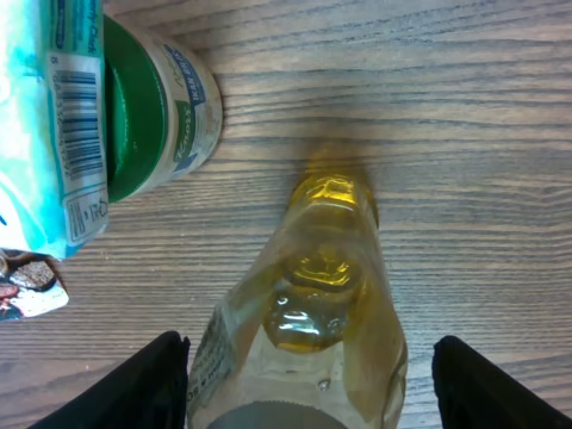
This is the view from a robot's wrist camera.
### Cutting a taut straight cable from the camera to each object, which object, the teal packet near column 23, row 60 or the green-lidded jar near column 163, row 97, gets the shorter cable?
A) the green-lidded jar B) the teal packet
B) the teal packet

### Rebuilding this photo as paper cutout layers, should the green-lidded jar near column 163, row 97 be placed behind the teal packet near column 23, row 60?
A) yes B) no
A) yes

